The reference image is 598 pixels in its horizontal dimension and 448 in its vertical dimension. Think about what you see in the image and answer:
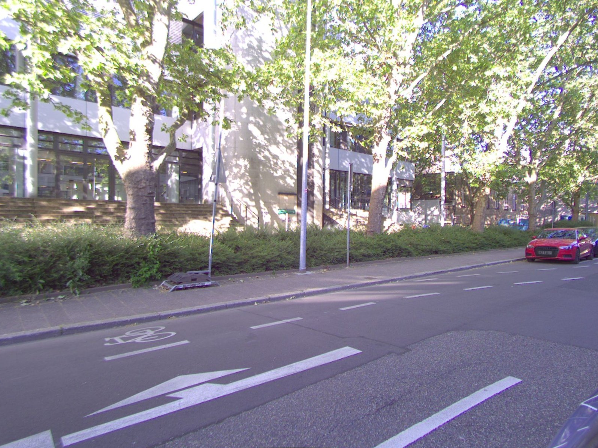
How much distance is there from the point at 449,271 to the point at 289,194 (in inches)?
421

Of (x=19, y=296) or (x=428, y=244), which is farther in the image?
(x=428, y=244)

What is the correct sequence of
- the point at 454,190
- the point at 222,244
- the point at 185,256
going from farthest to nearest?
the point at 454,190 → the point at 222,244 → the point at 185,256

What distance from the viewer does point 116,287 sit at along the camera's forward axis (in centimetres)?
748

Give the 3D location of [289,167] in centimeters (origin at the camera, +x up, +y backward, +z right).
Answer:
(306, -2070, -53)

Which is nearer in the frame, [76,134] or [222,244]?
[222,244]

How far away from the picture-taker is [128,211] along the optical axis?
8.42 m

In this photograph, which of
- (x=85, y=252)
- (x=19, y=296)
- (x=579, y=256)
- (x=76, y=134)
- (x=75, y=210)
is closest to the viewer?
(x=19, y=296)

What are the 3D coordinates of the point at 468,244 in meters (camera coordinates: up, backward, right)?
(-0.91, -17.54, 7.95)

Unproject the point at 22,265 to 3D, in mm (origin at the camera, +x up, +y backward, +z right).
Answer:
(-714, -6602, -4961)

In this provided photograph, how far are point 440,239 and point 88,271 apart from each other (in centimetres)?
1350

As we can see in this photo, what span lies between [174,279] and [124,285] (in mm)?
977

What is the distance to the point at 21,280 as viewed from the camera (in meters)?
6.63

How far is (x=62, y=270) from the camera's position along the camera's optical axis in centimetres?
692

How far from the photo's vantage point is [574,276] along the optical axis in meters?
10.6

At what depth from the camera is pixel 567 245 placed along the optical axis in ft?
48.4

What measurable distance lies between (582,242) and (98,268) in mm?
17303

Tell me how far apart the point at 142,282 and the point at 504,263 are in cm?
1312

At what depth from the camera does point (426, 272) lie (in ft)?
37.4

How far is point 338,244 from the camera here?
12.3 m

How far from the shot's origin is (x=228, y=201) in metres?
19.1

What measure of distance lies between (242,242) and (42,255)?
477 centimetres

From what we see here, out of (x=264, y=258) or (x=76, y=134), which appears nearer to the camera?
(x=264, y=258)
